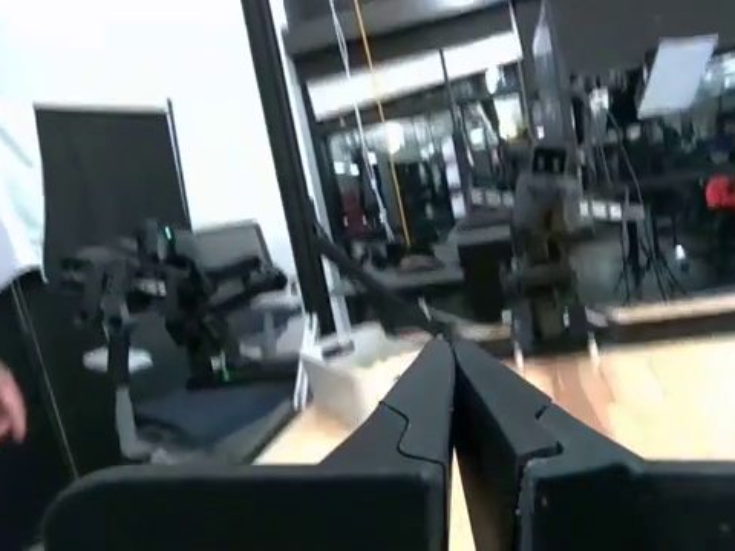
Q: How far away from the viewer does the point at <182, 155> sit, in metres?
A: 2.91 m.
Q: If I drew a straight line from the point at <182, 155> to the point at <45, 42>, how long would it be, in metres?
A: 0.78 m.
Q: I want to know how far the point at <685, 136> is from the camera. (in metres)
A: 3.19 m.
Q: camera to the point at <45, 42> distance pls
(in metres)
A: 2.38 m.
